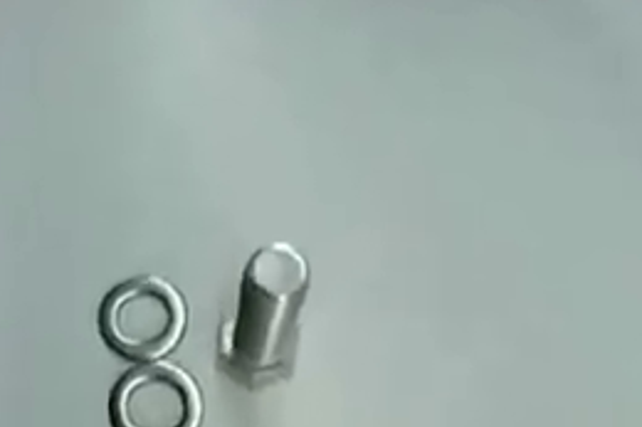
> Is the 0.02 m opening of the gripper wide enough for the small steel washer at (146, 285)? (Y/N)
N
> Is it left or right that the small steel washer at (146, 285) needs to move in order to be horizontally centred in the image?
Right
